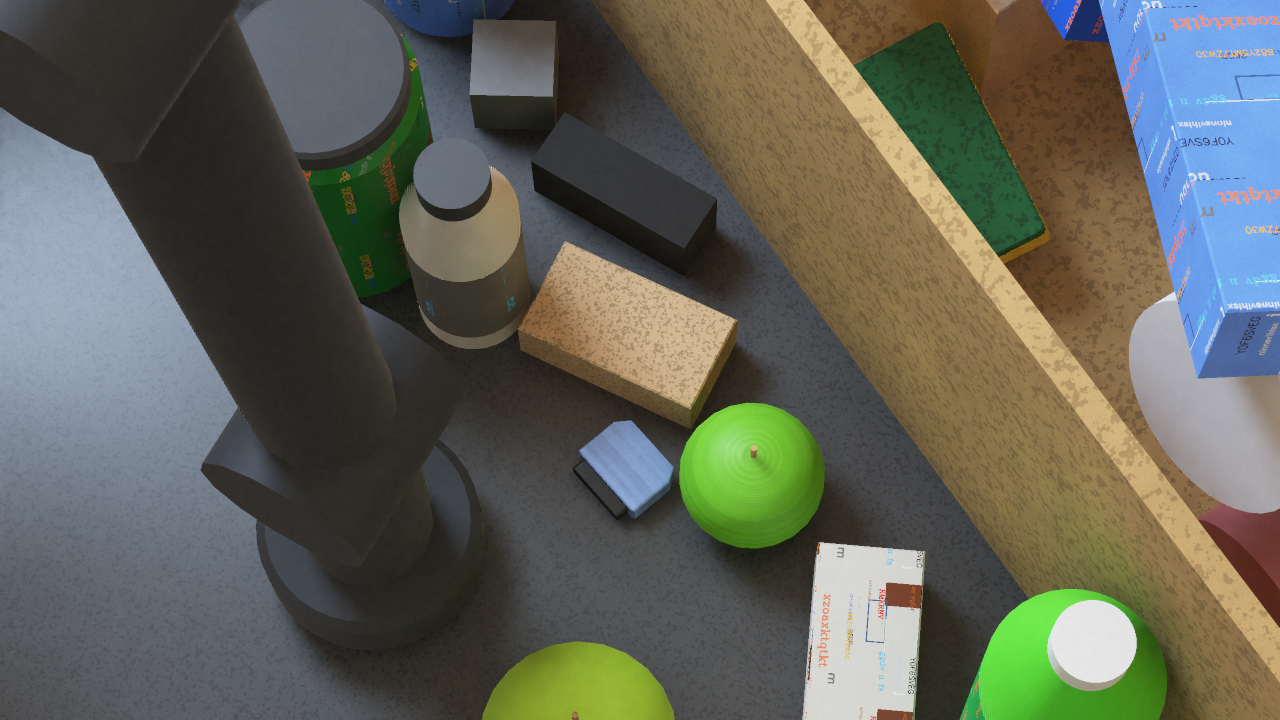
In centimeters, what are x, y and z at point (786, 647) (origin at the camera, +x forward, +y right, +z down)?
(127.6, 6.1, 11.9)

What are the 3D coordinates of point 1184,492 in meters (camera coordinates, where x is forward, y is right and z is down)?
(1.293, 0.229, 0.056)

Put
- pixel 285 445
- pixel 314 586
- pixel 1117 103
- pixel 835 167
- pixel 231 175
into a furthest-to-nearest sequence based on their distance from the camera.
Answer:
pixel 1117 103
pixel 314 586
pixel 835 167
pixel 285 445
pixel 231 175

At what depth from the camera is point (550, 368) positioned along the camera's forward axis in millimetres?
1318

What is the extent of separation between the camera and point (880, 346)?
1.26m

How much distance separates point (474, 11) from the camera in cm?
134.6

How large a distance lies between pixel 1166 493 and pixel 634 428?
29.6 cm

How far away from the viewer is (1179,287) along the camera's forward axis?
1.10 metres

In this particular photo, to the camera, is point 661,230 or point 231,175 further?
point 661,230

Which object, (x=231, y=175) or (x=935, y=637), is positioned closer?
(x=231, y=175)

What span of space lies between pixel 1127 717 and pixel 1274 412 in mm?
123

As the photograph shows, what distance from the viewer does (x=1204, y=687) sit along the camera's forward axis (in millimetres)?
1127

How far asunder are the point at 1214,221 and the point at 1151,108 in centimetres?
6.8

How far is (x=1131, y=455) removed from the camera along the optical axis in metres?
1.07

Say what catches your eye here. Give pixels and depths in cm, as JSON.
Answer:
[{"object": "plug", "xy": [624, 470], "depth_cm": 129.0}, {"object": "block", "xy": [624, 194], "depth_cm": 130.8}]

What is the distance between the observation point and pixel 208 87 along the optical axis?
843mm

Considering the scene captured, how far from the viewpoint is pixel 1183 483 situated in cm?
129.4

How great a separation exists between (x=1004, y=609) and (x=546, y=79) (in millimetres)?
298
